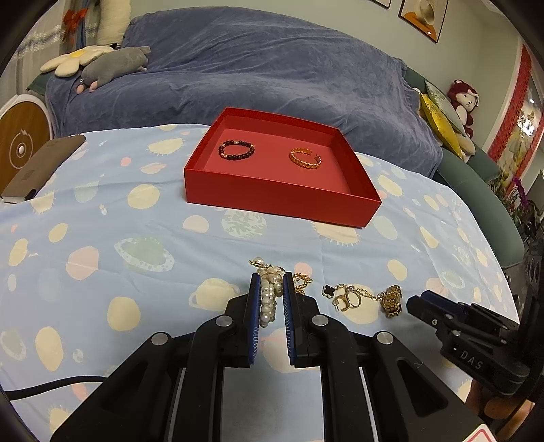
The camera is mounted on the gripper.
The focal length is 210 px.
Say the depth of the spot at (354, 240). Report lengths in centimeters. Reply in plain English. Along the camera's viewing axis, the spot at (354, 240) is 25.6 centimeters out.
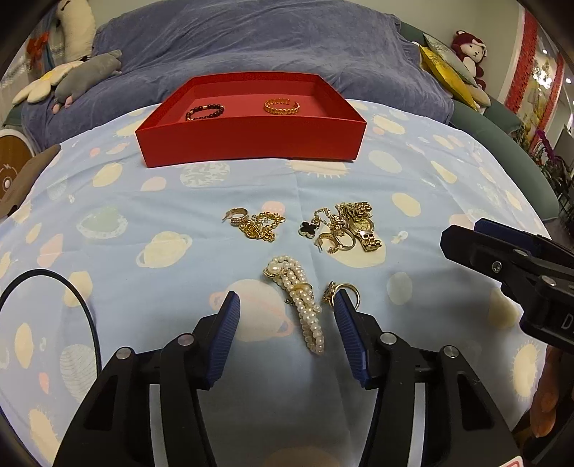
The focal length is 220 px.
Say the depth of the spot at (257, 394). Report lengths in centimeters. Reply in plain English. Along the camera's viewing axis, the spot at (257, 394) is 9.8 centimeters out.
